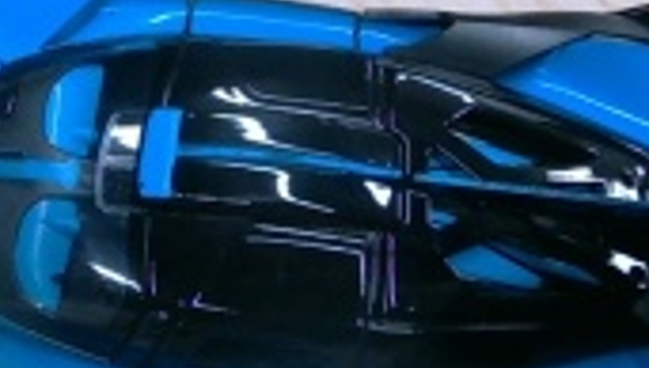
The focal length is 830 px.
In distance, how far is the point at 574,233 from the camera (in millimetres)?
101

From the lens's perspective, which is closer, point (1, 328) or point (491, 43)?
point (1, 328)

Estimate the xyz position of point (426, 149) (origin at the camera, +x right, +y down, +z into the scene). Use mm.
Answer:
(12, -4, 103)

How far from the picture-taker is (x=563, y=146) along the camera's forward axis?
106mm

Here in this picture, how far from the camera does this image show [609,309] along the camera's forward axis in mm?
97

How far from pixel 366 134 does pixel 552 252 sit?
0.026 m

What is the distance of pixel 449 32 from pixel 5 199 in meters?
0.062

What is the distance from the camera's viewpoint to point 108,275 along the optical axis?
9.6 centimetres

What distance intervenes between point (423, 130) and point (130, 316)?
0.138ft

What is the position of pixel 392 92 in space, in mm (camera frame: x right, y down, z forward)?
(8, -12, 106)

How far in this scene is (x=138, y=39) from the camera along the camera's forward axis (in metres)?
0.108

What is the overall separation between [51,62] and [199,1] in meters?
0.022

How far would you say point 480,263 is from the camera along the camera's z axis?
100mm

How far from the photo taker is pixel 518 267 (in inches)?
3.97

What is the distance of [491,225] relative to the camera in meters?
0.101

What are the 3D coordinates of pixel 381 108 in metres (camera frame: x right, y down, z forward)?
(0.007, -0.010, 0.105)

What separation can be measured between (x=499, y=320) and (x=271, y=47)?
0.146ft

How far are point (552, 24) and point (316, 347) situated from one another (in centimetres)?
5.5

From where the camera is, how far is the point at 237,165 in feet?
0.321
